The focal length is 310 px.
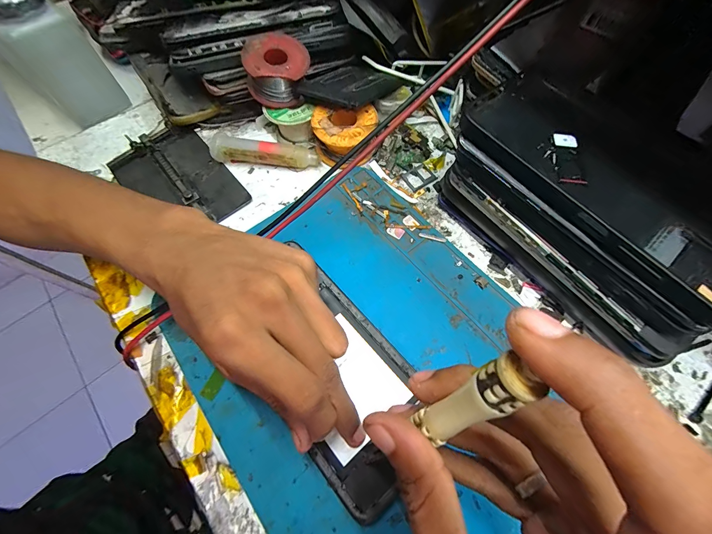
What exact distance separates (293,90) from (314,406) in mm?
245

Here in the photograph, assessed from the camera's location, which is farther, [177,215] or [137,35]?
[137,35]

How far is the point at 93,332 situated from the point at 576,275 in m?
1.677

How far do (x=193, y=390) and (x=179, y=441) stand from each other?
2.8cm

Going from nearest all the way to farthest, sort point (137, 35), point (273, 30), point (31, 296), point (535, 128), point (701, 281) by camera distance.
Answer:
point (701, 281) → point (535, 128) → point (273, 30) → point (137, 35) → point (31, 296)

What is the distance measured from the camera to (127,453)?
0.406 meters

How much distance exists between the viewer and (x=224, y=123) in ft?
0.975

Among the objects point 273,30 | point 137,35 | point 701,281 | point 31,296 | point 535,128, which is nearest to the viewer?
point 701,281

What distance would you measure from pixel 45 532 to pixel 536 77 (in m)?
0.570

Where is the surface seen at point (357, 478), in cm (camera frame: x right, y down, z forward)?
(0.1, 11.2, 16.5)

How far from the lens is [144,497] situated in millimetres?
340

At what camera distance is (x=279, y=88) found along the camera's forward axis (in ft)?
0.853

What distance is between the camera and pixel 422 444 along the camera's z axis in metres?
0.103

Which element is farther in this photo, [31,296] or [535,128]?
[31,296]

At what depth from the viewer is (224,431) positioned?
182 millimetres

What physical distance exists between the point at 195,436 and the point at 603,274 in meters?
0.246

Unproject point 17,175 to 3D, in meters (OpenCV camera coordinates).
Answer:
(-0.229, -0.062, 0.211)

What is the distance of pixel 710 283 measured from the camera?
0.493ft

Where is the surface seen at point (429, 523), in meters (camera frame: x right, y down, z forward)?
(0.023, 0.079, 0.096)

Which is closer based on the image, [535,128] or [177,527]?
[535,128]

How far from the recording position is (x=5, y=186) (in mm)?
206

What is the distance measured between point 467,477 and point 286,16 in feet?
1.100

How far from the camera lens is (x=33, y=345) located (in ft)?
4.196
